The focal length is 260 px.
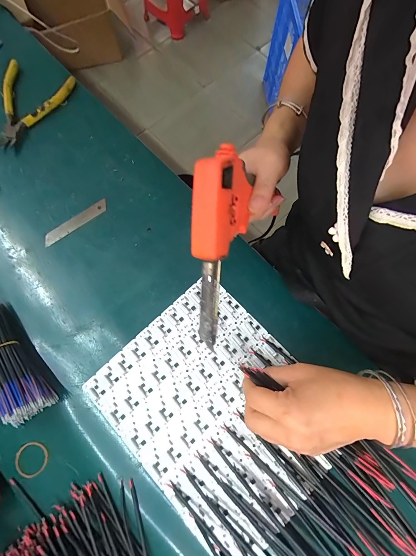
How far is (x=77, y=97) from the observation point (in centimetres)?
40.6

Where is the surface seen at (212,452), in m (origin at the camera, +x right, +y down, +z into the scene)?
(0.004, 0.185, 0.274)

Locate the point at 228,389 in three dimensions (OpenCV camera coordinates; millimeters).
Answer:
(23, 126, 294)

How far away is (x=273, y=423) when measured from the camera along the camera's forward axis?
0.226 m

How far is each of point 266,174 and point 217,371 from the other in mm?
215

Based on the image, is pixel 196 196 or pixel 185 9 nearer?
pixel 196 196

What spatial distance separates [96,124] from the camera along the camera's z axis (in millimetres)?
389

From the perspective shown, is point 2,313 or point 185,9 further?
point 185,9

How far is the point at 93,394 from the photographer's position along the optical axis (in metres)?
0.288

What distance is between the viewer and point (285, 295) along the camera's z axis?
1.076 ft

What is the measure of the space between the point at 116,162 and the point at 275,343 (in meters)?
0.325

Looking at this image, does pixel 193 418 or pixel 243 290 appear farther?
pixel 243 290

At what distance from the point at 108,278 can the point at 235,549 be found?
0.313 meters

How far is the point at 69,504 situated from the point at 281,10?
167.2 centimetres

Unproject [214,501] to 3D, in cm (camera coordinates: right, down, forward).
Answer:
(0.7, 22.8, 26.2)

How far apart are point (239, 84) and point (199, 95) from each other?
10.82 inches

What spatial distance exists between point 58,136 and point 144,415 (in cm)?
39.7

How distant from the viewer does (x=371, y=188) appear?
0.181m

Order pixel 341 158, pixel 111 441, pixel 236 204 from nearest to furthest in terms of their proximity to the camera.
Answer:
1. pixel 341 158
2. pixel 236 204
3. pixel 111 441

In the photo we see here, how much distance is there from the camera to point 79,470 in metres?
0.267

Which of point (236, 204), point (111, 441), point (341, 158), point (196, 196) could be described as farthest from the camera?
point (111, 441)

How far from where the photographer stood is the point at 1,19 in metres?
0.403

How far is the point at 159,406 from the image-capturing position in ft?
0.941
